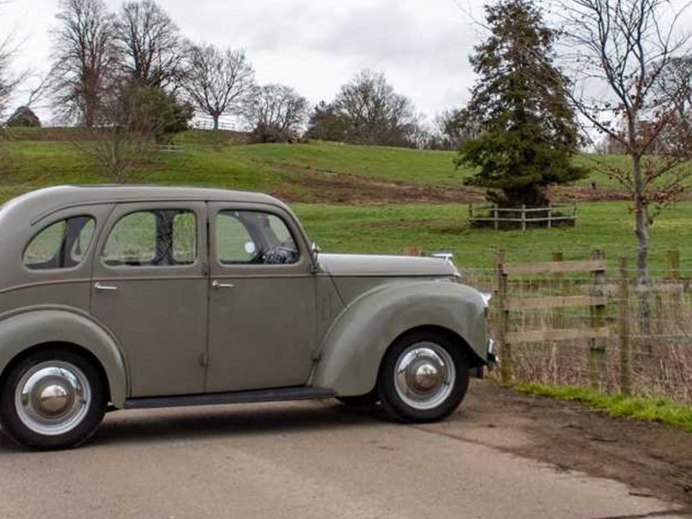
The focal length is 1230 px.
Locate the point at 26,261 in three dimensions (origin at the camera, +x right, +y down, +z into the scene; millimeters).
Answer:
(-2353, 8, 9144)

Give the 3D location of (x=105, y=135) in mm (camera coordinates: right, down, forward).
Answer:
(-9250, -4791, 47373)

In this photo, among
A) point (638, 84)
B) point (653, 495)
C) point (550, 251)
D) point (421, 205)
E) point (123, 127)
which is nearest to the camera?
point (653, 495)

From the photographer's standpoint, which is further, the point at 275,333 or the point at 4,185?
the point at 4,185

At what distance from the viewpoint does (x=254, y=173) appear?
78678mm

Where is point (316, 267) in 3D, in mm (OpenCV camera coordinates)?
(-238, 58, 9822)

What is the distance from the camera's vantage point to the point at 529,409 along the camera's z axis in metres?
10.9

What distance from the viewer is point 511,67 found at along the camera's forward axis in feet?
151

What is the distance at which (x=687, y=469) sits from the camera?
8.11 meters

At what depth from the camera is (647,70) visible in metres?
14.9

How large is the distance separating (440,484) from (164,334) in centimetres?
264

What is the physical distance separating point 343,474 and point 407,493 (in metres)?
0.71

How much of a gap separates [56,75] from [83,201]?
104 ft

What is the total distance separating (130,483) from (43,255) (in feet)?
6.94

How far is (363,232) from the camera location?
160 feet

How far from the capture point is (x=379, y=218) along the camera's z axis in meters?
55.7

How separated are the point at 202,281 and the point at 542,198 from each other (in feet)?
140

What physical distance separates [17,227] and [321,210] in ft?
173

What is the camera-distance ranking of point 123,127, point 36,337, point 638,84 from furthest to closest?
point 123,127 → point 638,84 → point 36,337

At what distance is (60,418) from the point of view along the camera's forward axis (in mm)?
9047

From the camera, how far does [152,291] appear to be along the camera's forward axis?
9290mm

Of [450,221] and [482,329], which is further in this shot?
[450,221]
